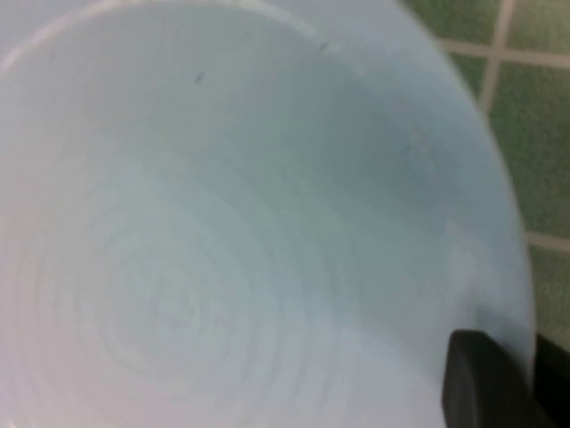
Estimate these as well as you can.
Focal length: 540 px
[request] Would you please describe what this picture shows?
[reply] A blurry close-up shows a pale, round, plate-like object with faint concentric rings on a green tiled surface with light grid lines, with dark shapes at the lower right that may be part of the gripper.
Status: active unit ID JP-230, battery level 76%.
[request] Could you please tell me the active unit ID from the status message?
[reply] It is JP-230.
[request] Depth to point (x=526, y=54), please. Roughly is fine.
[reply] I'd estimate 14 cm.
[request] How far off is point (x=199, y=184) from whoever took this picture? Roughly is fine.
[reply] The camera is 14 cm from point (x=199, y=184).
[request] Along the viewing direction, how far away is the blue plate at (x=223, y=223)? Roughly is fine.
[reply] Around 14 cm.
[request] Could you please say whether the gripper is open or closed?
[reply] I can't tell from this view.
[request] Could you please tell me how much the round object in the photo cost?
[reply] Sorry, the photo can't show that.
